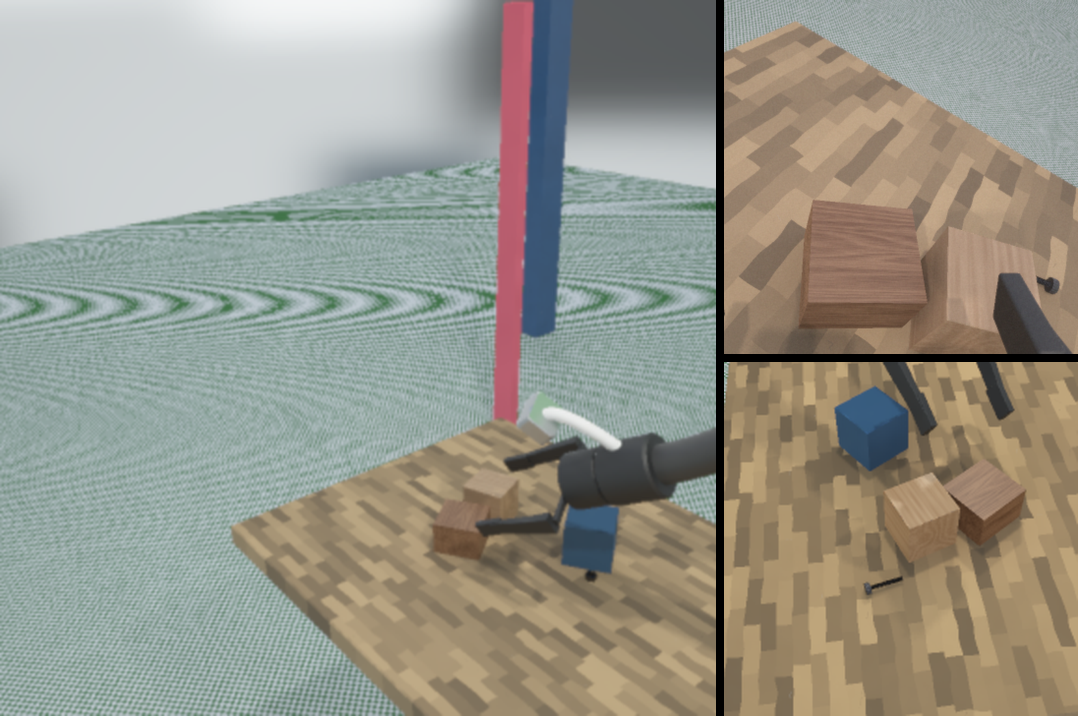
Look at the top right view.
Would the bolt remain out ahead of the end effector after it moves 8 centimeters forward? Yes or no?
yes
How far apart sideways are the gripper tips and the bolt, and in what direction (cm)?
13.2 centimeters right
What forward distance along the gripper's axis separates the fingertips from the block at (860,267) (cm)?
~5.4 centimeters
